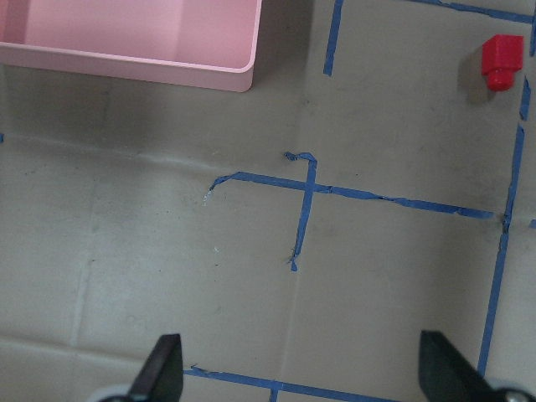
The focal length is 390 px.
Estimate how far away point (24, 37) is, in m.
0.464
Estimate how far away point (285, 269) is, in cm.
46.6
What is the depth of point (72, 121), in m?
0.467
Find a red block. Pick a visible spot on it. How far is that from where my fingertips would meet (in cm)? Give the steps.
Where the fingertips would meet: pixel (298, 341), depth ≈ 16.0 cm
Red block: pixel (501, 60), depth ≈ 42.9 cm
Ahead = object depth - fingertip depth = 42.9 - 16.0 = 26.9 cm
Right of the fingertips ≈ 24.4 cm
Down from the fingertips ≈ -21.3 cm
Straight-line distance = sqrt(ahead^2 + right^2 + down^2) = sqrt(26.9^2 + 24.4^2 + (-21.3)^2) = 42.1 cm
